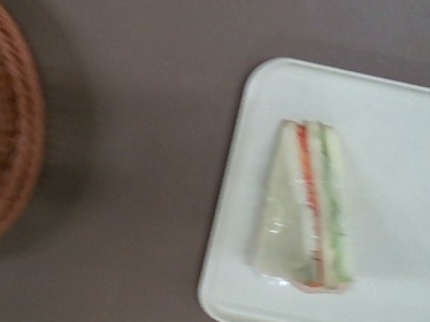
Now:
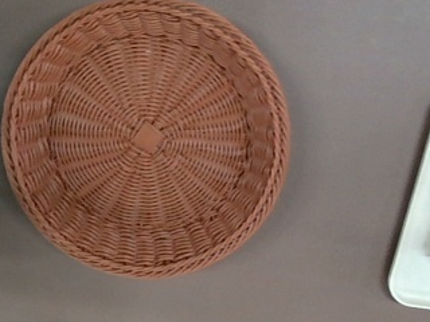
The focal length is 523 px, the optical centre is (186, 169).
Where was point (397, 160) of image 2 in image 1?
[204, 145]
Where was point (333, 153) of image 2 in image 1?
[127, 133]
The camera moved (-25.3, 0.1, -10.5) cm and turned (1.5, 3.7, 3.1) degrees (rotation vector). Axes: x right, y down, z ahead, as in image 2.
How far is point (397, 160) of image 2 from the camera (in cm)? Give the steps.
Same point in image 1: (204, 145)
Lens distortion: small
With the camera's turn undone = (204, 145) rotated by (-1.5, -3.7, -3.1) degrees = (169, 159)
Shift in x = 169 - 397 = -228 px
Pixels from centre = 169 - 186 = -17 px
Depth = (focal length · move right - pixels from centre · move ahead) / shift = (523 · (-25.3) - (-17) · (-10.5)) / (-228) = (-13231.9 - 178.5) / (-228) = -13410.4 / (-228) = 58.8 cm
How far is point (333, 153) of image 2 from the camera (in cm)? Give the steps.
Same point in image 1: (127, 133)
Lens distortion: small
With the camera's turn undone = (127, 133) rotated by (-1.5, -3.7, -3.1) degrees = (91, 151)
Shift in x = 91 - 333 = -242 px
Pixels from centre = 91 - 186 = -95 px
Depth = (focal length · move right - pixels from centre · move ahead) / shift = (523 · (-25.3) - (-95) · (-10.5)) / (-242) = (-13231.9 - 997.5) / (-242) = -14229.4 / (-242) = 58.8 cm
